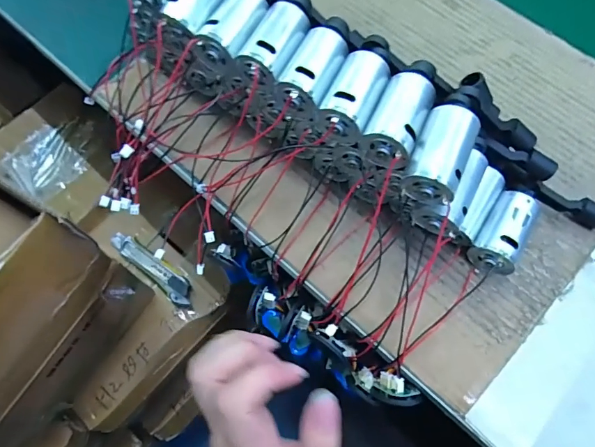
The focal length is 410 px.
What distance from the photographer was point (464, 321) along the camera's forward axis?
315 mm

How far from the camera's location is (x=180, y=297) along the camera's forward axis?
0.574 m

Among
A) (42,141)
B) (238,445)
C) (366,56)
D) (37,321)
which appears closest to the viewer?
(238,445)

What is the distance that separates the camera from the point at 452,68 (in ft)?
1.323

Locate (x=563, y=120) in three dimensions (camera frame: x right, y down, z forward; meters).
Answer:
(0.249, -0.096, 0.385)

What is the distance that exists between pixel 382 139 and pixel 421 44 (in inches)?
7.92

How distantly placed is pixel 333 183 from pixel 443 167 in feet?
0.365

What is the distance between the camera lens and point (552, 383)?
0.297 metres

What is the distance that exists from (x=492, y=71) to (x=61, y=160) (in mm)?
614

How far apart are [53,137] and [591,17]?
902mm

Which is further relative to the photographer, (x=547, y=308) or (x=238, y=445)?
(x=547, y=308)

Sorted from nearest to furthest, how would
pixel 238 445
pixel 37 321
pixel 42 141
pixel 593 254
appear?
pixel 238 445 → pixel 593 254 → pixel 37 321 → pixel 42 141

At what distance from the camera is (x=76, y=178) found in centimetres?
64.2

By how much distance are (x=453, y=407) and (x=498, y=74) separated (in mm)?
309

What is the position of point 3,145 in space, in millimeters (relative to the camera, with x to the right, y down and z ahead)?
(-464, -123, 657)

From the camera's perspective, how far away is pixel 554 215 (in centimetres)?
34.8

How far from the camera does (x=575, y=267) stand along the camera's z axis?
32.9 cm

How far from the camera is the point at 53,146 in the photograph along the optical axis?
25.88 inches

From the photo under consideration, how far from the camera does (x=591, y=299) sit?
0.318m

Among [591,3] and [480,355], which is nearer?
[480,355]

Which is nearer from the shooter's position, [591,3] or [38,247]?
[38,247]

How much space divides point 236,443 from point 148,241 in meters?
0.448

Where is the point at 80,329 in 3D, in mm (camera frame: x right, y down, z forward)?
(-228, 112, 434)
